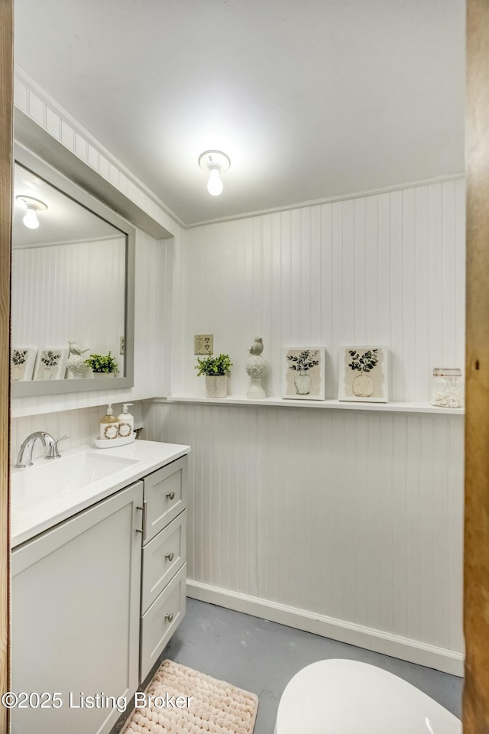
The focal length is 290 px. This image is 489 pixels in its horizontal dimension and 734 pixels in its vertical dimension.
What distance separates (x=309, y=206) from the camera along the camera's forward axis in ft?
5.34

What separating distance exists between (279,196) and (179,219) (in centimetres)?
64

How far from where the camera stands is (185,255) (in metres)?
1.92

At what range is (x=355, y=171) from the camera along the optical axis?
4.50 feet

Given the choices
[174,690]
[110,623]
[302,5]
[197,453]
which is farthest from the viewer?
[197,453]

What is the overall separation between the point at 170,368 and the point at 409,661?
6.13 feet

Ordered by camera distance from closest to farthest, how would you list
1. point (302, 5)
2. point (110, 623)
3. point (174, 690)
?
1. point (302, 5)
2. point (110, 623)
3. point (174, 690)

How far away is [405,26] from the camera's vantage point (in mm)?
791

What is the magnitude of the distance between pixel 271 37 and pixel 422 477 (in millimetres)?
1705

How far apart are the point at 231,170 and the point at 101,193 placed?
24.7 inches

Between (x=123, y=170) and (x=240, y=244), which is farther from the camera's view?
(x=240, y=244)

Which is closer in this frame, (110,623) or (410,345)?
(110,623)

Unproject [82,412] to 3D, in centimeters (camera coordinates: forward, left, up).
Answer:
(151, 83, -23)

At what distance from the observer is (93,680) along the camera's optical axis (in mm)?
915

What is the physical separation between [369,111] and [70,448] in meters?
1.89

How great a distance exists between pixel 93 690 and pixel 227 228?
210 cm

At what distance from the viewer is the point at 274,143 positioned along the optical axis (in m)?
1.20

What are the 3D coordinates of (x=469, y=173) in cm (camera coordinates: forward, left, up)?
(32, -25, 21)

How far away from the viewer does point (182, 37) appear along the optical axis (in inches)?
32.7

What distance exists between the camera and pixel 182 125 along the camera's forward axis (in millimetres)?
1113

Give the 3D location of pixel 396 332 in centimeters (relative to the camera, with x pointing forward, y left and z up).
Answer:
(147, -76, 17)

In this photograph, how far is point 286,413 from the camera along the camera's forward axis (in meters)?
1.58

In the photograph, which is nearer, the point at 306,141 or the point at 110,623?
the point at 110,623
